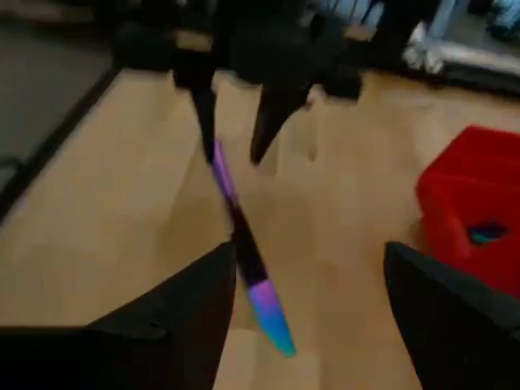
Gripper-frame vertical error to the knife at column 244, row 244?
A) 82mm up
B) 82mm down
B
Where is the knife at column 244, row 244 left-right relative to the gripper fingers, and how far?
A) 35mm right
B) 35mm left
B
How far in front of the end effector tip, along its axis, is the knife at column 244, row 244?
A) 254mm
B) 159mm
B
